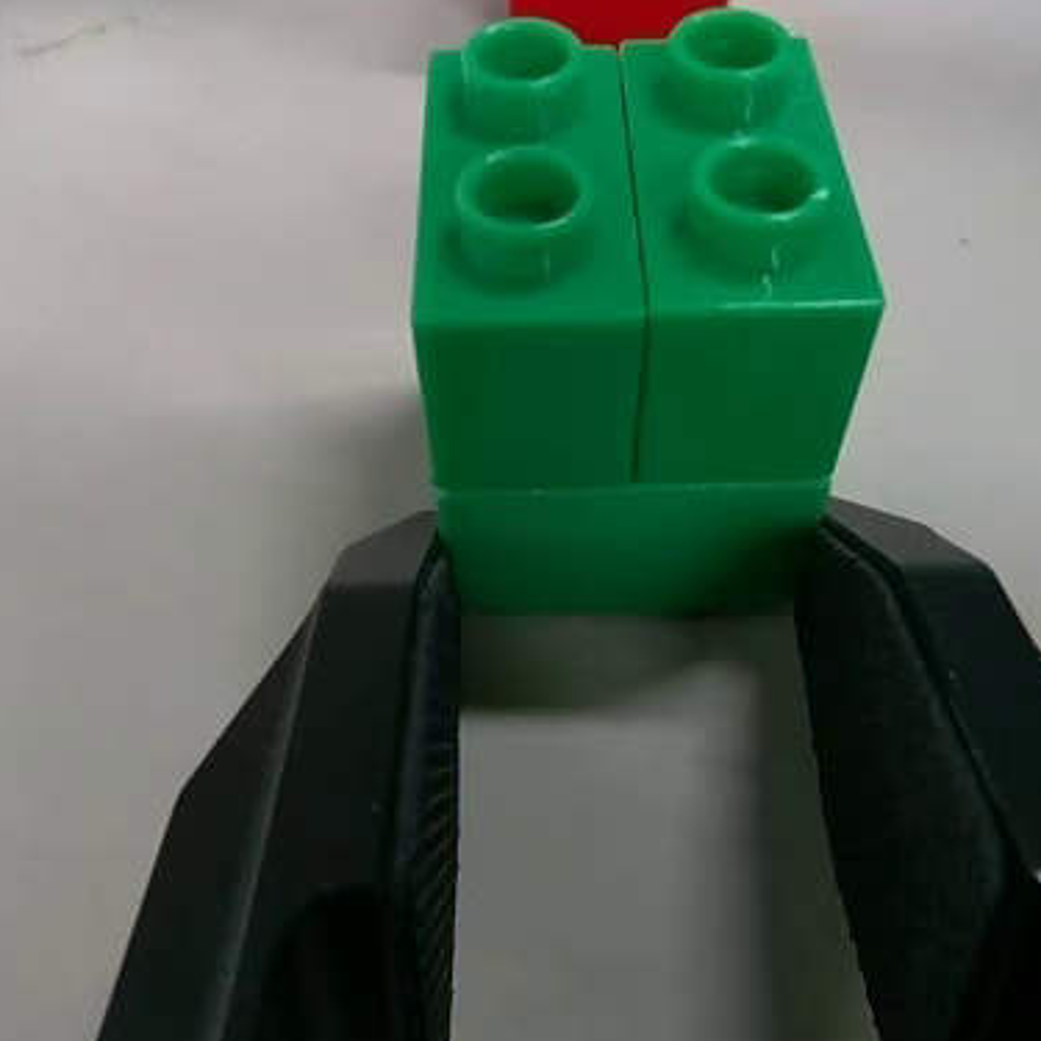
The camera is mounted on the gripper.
Input: longest dimension the green cube
Give it in centimetres.
Output: 4.8 cm
Input: How wide is the green cube, so I know how far to open the claw? Give it in centimetres.
Output: 3.2 cm
Input: Report the depth value at the green cube. Give it in centimetres.
Output: 7.7 cm
